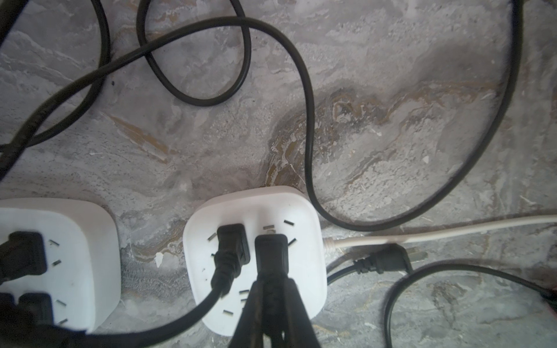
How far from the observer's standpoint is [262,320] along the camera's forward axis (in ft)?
0.24

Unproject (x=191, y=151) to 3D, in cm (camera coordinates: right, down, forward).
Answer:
(-6.4, -2.0, 15.3)

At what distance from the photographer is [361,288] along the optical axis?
6.94 inches

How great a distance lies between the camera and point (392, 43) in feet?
0.49

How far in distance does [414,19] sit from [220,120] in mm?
163

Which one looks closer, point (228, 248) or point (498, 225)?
point (228, 248)

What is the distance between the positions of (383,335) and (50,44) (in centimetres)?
35.2

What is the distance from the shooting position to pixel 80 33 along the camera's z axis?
139 millimetres

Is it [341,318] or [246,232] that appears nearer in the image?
[246,232]

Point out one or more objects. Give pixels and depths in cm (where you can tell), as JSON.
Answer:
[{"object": "loose plug", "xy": [388, 259], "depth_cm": 15.1}, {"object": "white cable", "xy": [421, 235]}, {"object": "black plug", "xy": [271, 253]}, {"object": "white power strip", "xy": [301, 211], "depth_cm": 13.2}]

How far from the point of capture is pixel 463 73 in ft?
0.51

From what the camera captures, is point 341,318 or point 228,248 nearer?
point 228,248

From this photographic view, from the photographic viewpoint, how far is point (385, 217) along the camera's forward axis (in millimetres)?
168

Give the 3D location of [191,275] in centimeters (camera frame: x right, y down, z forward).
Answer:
(-5.6, 6.3, 13.4)

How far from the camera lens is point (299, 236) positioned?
0.13 m

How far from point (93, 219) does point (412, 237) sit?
0.812ft

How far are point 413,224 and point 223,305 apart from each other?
0.17m

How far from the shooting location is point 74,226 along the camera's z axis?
12.9 centimetres
